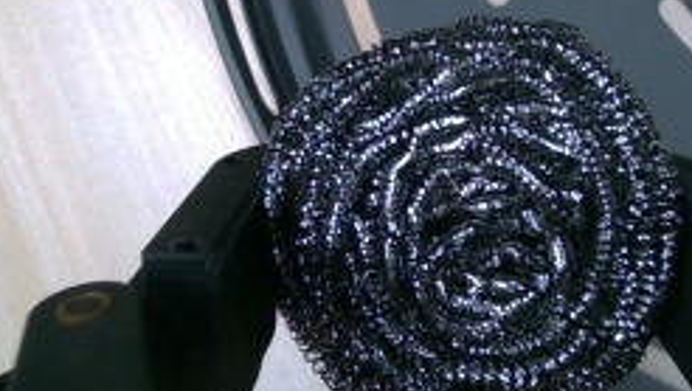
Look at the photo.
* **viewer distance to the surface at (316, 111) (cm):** 7.0
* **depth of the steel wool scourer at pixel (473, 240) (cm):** 6.3
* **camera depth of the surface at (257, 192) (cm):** 8.1
